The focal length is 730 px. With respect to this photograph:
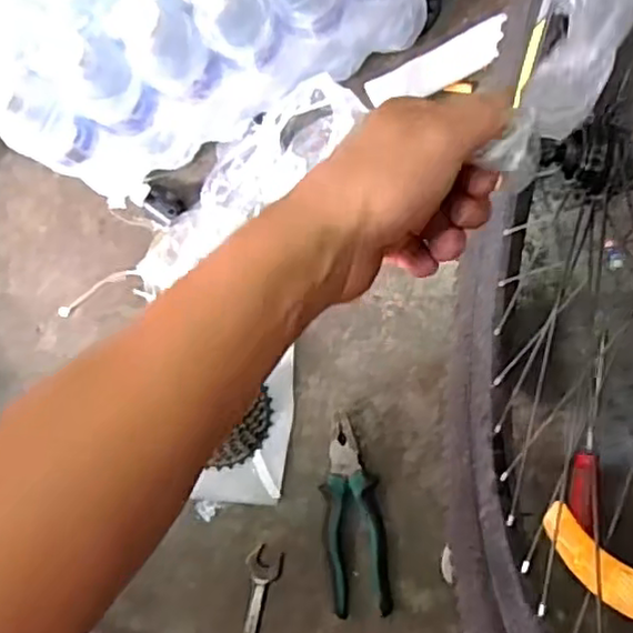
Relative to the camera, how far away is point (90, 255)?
2.594 feet

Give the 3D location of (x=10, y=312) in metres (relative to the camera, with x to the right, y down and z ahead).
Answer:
(-0.322, -0.001, 0.806)

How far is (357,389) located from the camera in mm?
716

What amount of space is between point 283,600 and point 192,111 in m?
0.492

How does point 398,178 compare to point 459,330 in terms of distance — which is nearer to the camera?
point 398,178

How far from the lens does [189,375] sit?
0.290 metres

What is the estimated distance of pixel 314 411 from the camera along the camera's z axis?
72.3cm

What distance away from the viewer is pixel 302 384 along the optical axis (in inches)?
28.53

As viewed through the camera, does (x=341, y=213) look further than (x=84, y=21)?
No

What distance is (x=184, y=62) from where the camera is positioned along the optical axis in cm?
60.3

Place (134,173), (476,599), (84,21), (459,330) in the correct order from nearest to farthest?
1. (476,599)
2. (84,21)
3. (459,330)
4. (134,173)

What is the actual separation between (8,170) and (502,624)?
26.84 inches

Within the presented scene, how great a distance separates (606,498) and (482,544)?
0.212 m

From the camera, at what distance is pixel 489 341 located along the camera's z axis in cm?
61.1

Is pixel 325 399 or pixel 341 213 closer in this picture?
pixel 341 213

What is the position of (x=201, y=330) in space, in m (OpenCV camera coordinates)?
(-0.044, 0.006, 0.292)

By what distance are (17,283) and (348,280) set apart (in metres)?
0.571

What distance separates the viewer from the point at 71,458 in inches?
10.68

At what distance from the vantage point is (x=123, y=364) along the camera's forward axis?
283 millimetres

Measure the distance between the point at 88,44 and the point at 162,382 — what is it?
0.384m

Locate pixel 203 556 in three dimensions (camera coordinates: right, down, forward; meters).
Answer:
(-0.110, 0.240, 0.719)

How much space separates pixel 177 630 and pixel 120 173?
0.458 metres

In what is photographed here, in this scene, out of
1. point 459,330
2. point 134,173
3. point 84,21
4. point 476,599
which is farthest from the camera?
point 134,173
